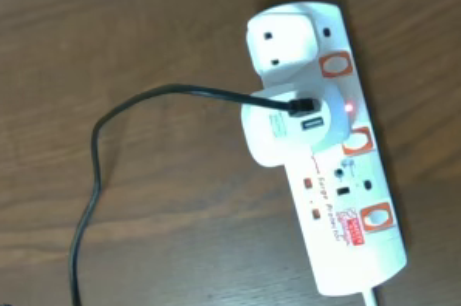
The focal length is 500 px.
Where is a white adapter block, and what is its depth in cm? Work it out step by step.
Location: (327, 152)
Endpoints: (276, 8), (353, 293)
Apparent span = √((353 − 276)² + (293 − 8)²) = 295 px
Actual span ≈ 20.5 cm
Distance = focal length × actual span / apparent span = 500 × 20.5 / 295 = 34.7 cm
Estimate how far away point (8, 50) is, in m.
0.426
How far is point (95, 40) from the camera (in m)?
0.409
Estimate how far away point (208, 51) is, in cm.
39.0
